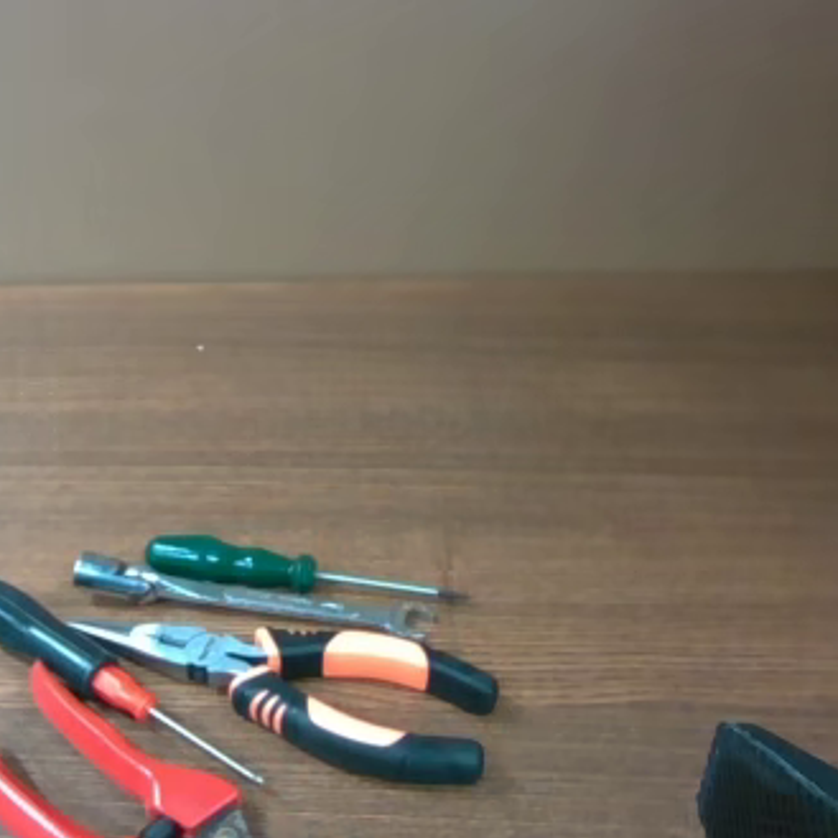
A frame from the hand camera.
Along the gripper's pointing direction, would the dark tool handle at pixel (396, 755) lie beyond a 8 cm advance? yes
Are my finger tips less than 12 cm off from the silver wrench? no
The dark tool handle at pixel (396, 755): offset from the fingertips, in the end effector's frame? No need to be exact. You'd move 3 cm to the right, 13 cm down and 13 cm forward.
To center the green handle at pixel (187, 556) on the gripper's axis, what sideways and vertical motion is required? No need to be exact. To line the gripper up with the green handle at pixel (187, 556) in its own frame, it should move 5 cm to the left and 11 cm down.
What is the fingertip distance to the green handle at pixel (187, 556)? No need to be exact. Distance is 25 cm.
